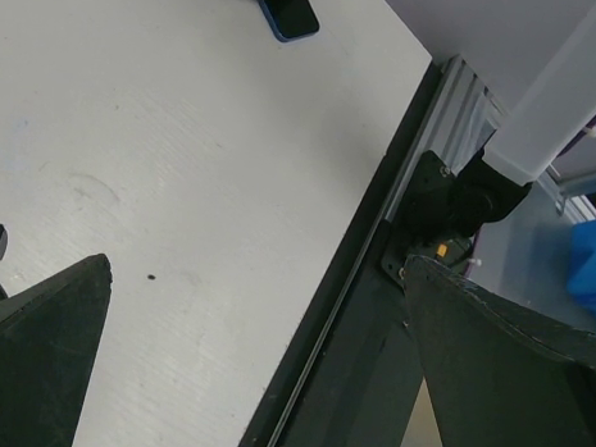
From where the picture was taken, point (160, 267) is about 41.5 centimeters away.
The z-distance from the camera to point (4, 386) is 8.7 centimeters.
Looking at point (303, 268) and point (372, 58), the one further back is point (372, 58).
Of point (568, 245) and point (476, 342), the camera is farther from point (568, 245).
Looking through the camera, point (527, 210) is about 79.0 centimeters away.
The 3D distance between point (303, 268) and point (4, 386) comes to 42.4 centimeters.
